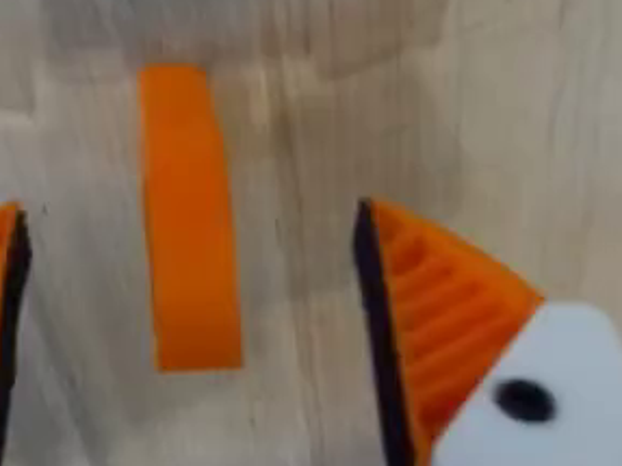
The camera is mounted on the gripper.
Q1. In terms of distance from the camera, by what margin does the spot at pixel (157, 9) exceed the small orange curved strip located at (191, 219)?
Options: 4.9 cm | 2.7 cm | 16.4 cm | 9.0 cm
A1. 4.9 cm

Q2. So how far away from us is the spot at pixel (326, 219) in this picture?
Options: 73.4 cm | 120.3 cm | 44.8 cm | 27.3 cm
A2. 27.3 cm

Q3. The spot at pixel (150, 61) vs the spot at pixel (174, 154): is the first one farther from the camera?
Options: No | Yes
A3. Yes

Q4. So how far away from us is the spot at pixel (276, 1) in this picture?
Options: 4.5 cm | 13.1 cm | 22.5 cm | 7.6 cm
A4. 22.5 cm

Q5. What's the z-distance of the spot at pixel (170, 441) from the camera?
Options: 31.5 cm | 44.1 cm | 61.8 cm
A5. 31.5 cm

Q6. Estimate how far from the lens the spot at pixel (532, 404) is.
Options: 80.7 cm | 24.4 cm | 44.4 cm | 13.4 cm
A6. 13.4 cm

